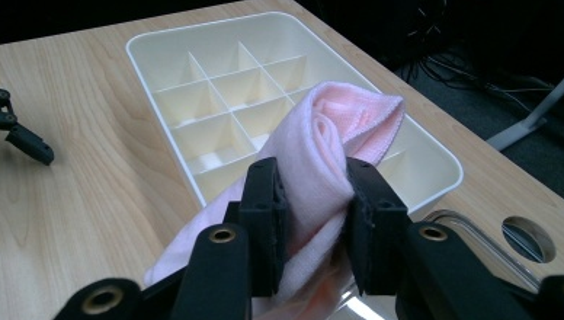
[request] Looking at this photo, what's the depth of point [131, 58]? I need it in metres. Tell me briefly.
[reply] Relative to the camera, point [131, 58] sits at a depth of 0.297 metres.
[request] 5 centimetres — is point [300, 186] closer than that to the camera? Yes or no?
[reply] No.
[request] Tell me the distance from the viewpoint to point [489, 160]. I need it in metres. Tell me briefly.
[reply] Point [489, 160] sits 0.371 metres from the camera.
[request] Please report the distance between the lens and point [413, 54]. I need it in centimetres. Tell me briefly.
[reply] From the lens, point [413, 54] is about 169.2 centimetres away.
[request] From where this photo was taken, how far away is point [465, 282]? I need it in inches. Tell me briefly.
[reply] Point [465, 282] lies at roughly 2.1 inches from the camera.
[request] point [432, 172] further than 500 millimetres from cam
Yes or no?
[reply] No.
